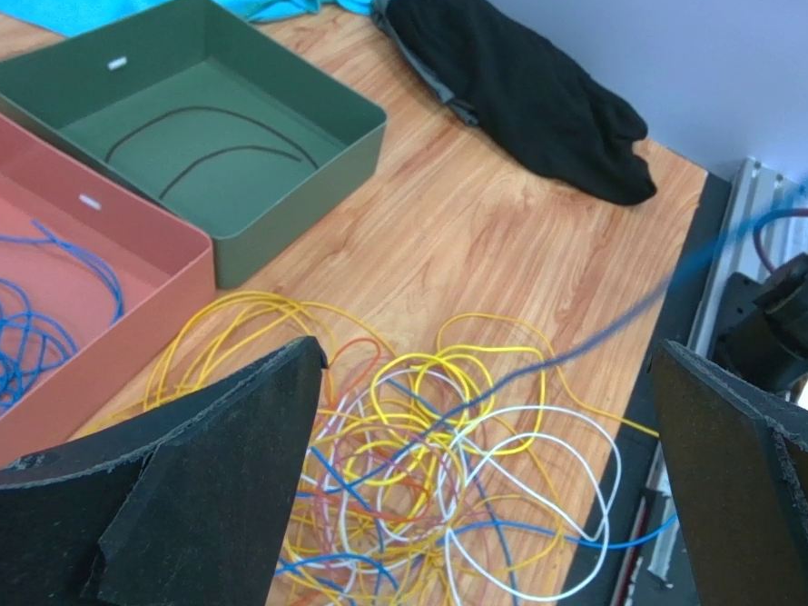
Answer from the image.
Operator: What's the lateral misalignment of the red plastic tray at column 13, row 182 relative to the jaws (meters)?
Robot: left by 0.321
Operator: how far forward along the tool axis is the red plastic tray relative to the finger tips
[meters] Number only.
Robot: 0.220
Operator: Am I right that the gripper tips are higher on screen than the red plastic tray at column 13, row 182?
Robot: no
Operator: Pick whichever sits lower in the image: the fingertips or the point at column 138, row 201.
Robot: the fingertips
